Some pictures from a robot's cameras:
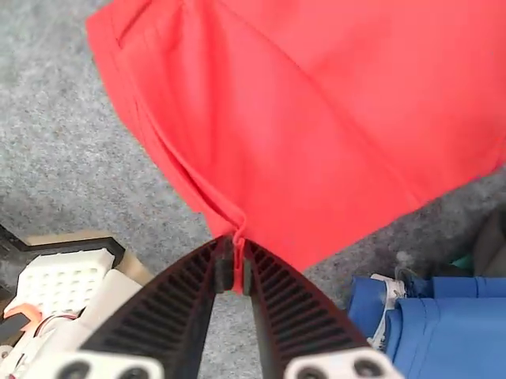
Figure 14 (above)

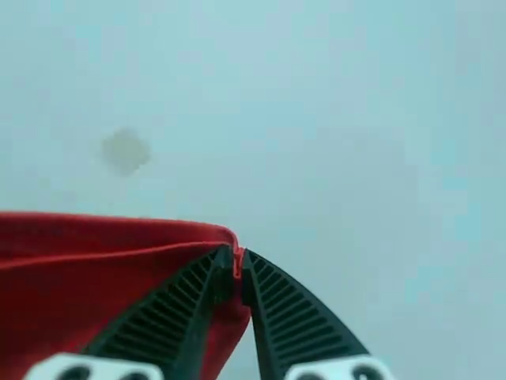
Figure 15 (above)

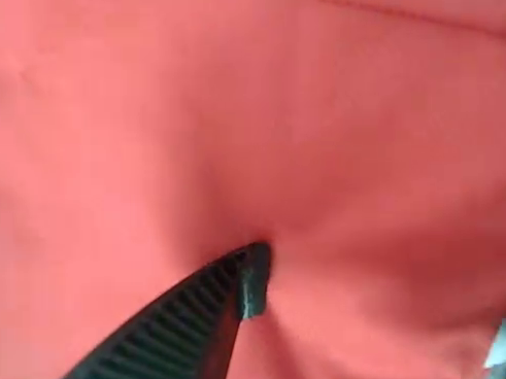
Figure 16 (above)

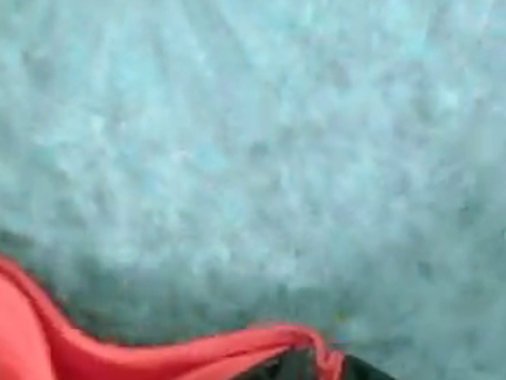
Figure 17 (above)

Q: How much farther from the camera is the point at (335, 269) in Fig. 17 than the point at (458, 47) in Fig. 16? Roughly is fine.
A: 3 cm.
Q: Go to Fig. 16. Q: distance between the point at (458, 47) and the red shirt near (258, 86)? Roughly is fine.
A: 4 cm.
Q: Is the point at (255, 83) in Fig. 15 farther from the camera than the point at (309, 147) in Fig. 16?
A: Yes.
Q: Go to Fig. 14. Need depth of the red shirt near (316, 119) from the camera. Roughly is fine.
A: 19 cm.
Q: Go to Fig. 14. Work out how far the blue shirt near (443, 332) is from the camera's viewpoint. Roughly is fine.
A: 17 cm.
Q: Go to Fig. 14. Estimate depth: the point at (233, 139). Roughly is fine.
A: 19 cm.
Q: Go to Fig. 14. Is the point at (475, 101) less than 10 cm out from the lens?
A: No.
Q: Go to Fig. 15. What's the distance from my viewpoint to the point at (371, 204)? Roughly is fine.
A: 38 cm.
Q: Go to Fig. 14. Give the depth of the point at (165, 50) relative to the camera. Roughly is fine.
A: 17 cm.
